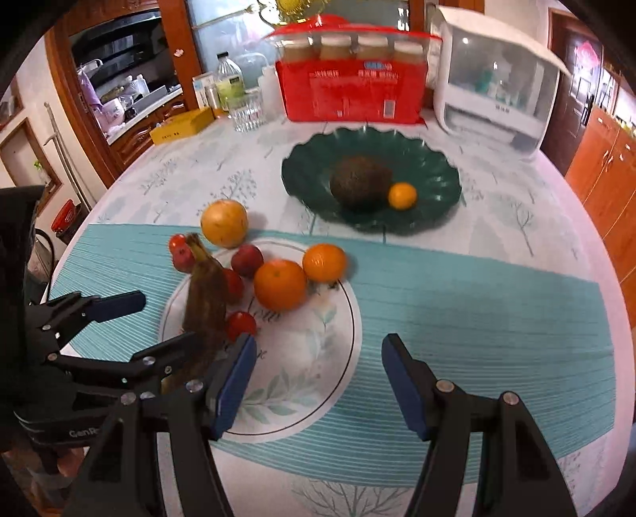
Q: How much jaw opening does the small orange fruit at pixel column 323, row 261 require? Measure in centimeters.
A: 3.8 cm
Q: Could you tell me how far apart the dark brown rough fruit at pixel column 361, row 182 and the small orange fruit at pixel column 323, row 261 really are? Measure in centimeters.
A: 9.7 cm
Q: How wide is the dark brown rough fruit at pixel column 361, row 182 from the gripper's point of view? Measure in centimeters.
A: 6.4 cm
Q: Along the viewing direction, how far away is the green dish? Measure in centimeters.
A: 32.0 cm
